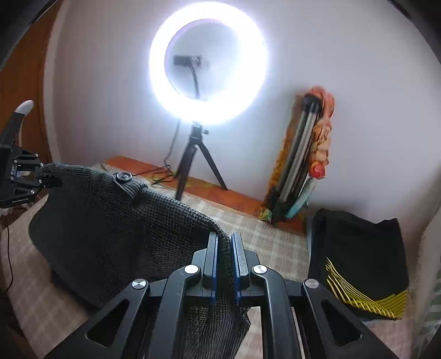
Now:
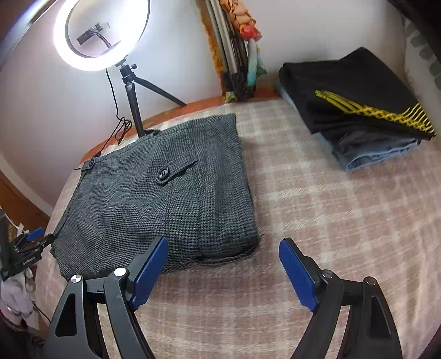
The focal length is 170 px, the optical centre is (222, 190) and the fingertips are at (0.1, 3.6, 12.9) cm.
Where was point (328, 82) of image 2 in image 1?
[346, 251]
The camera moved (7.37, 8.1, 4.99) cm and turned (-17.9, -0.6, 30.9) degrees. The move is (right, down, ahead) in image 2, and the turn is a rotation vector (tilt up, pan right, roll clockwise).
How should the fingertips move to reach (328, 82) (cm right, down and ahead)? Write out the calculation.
In image 1: (346, 251)
Lens distortion: too large to triangulate
Depth ≈ 17.0 cm
Right of the camera ≈ 15.2 cm
Down from the camera ≈ -15.5 cm
From the fingertips = (right, down, depth) − fingertips = (15.2, -15.5, 17.0) − (0.1, 3.6, 12.9) = (15.1, -19.1, 4.1) cm
Between the fingers? no
